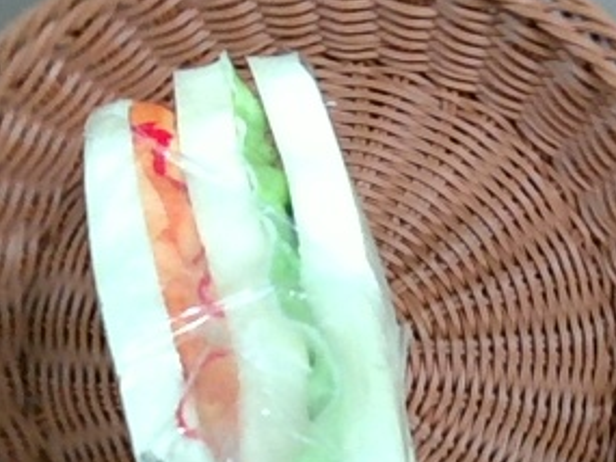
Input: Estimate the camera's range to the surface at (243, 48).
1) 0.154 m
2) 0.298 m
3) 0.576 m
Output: 2
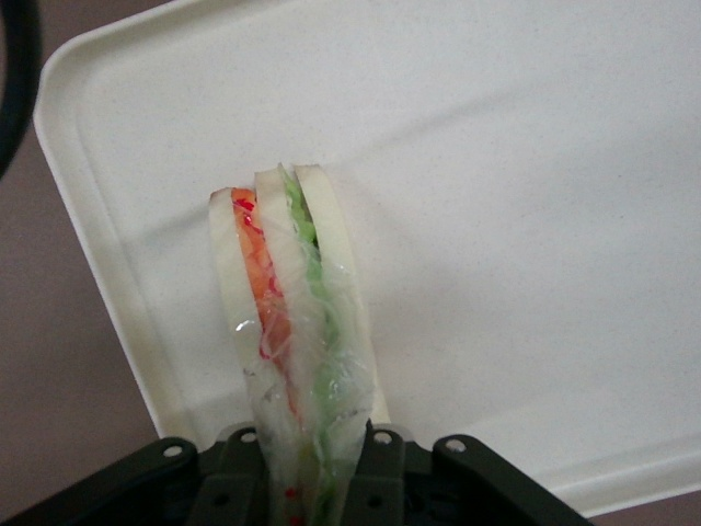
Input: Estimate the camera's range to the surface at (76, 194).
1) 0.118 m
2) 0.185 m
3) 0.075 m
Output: 2
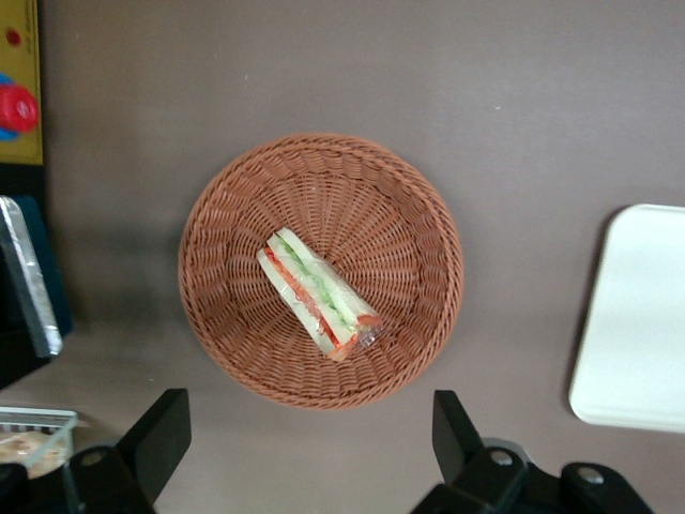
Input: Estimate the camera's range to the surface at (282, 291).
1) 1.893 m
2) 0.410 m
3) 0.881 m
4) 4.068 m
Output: 2
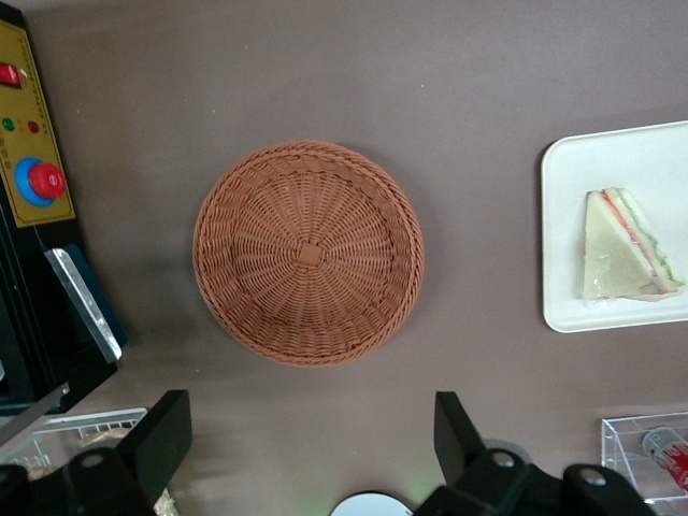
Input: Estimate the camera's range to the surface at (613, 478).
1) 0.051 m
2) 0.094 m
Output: 2
